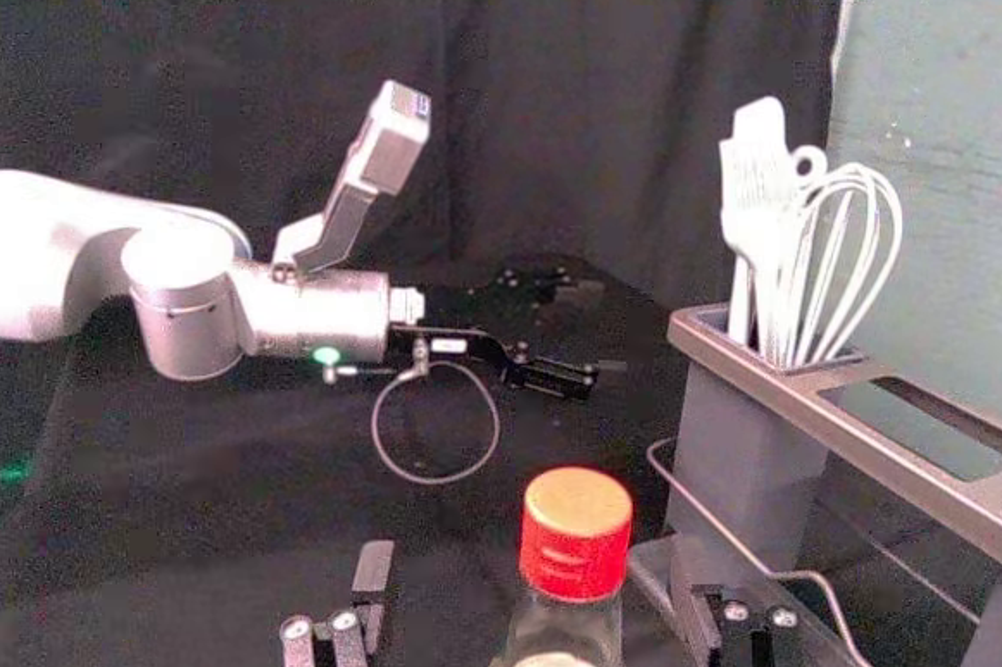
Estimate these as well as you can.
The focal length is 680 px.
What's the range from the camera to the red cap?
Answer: Estimated at 17.7 cm.
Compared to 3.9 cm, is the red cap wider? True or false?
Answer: false
